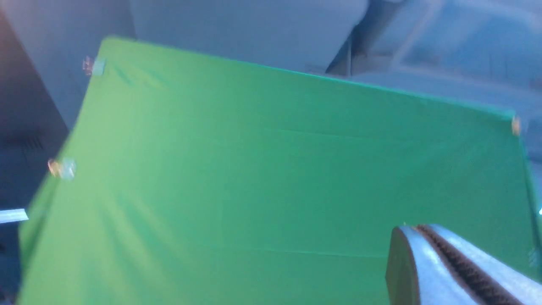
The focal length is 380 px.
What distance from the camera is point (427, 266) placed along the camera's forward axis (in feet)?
0.308

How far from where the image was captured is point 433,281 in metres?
0.089

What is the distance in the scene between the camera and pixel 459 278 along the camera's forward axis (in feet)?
0.295

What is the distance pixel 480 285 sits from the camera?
88mm

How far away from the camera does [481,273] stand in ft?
0.302

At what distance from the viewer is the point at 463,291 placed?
0.283 feet
